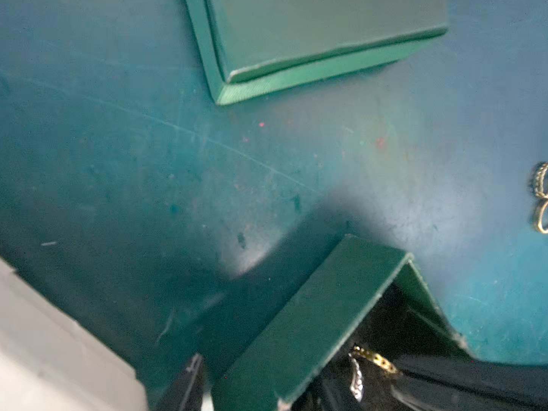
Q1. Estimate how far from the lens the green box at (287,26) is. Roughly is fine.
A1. Roughly 3 in.

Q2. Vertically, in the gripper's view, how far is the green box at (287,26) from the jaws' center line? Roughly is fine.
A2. 4 in up.

